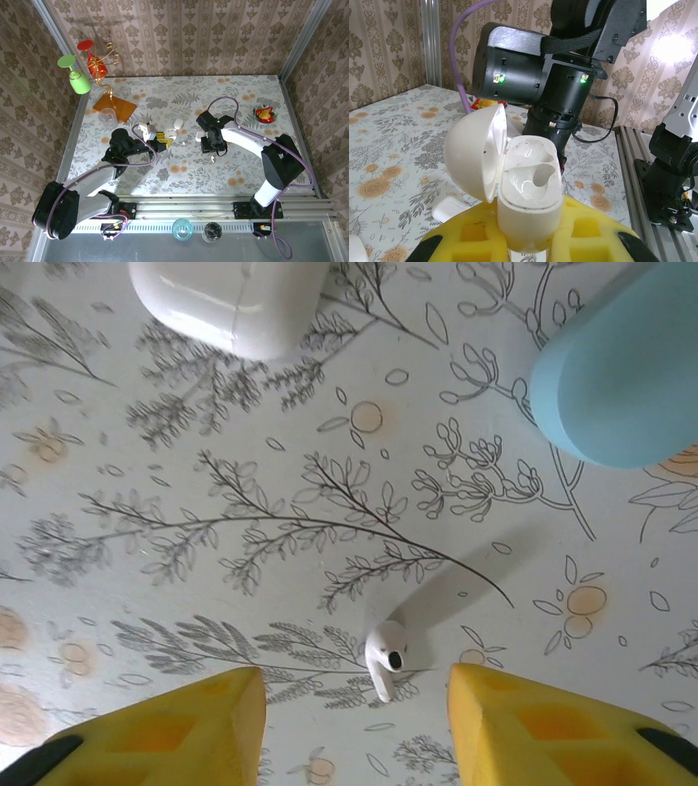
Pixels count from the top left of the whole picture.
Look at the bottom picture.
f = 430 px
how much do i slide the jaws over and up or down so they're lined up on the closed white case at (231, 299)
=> Left 0.028 metres; up 0.077 metres.
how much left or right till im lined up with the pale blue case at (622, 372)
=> Right 0.060 metres.
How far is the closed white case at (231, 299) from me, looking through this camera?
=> ~0.094 metres.
